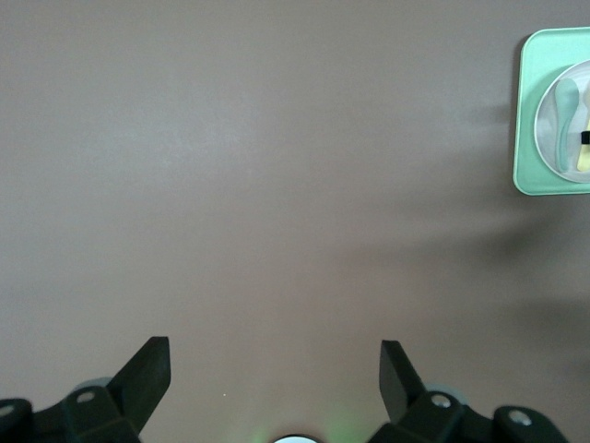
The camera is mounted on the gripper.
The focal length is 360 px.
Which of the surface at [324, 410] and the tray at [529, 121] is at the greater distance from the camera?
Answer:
The surface at [324, 410]
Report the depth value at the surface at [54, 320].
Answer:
Approx. 26.4 in
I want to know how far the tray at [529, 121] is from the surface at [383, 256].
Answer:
Approx. 13.1 in
